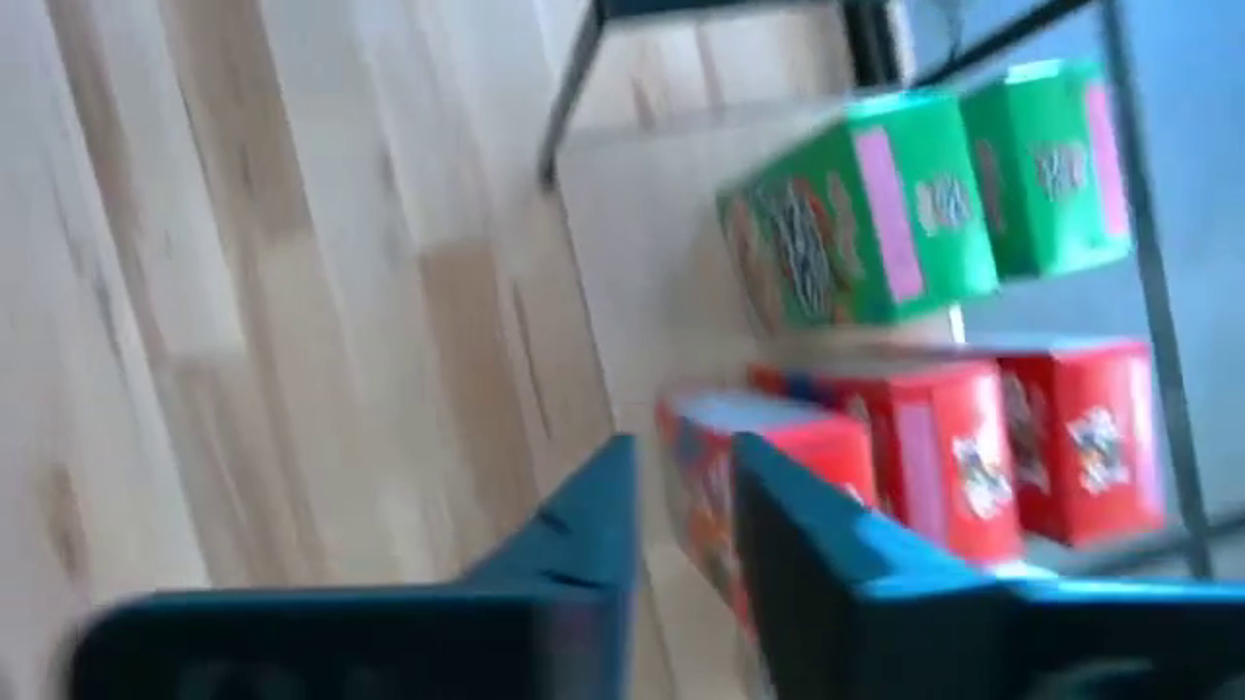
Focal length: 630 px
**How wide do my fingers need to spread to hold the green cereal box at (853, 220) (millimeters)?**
The physical width of the green cereal box at (853, 220) comes out to 68 mm.

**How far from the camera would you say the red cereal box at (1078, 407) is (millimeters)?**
The camera is separated from the red cereal box at (1078, 407) by 223 mm.

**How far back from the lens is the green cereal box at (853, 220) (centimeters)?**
Looking through the camera, the green cereal box at (853, 220) is about 21 cm away.

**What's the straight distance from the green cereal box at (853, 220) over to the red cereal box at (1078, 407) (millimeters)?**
The red cereal box at (1078, 407) lies at a distance from the green cereal box at (853, 220) of about 108 mm.

